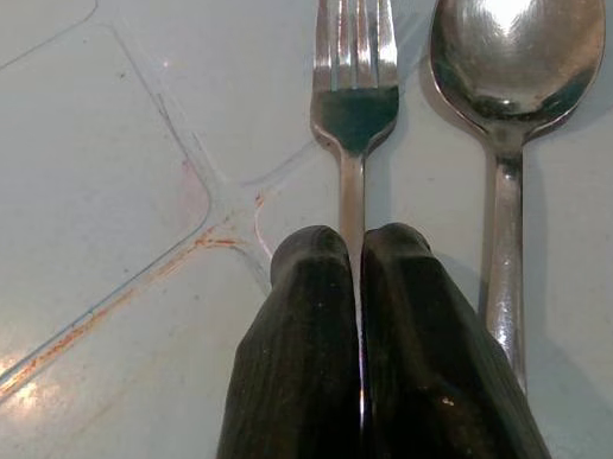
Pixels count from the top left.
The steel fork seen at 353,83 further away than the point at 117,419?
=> yes
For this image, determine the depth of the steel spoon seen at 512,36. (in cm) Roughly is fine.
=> 11cm, roughly.
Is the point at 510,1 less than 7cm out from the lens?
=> no
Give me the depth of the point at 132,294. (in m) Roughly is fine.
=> Approximately 0.11m.
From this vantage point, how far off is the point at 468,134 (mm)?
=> Around 120mm.
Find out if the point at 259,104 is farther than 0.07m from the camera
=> yes
